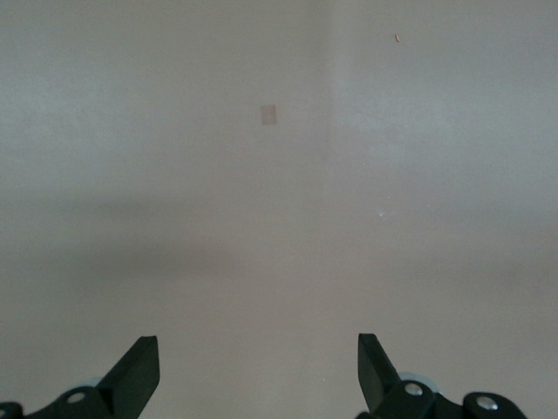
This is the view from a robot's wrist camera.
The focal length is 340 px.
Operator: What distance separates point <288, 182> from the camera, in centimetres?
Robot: about 55.1 centimetres
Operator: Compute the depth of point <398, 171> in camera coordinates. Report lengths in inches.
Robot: about 22.0 inches
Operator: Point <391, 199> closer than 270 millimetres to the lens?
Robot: no
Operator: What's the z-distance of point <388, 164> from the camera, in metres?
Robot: about 0.555 metres
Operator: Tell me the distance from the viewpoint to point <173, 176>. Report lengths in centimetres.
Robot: about 54.0 centimetres
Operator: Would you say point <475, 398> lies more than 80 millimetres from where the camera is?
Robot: yes
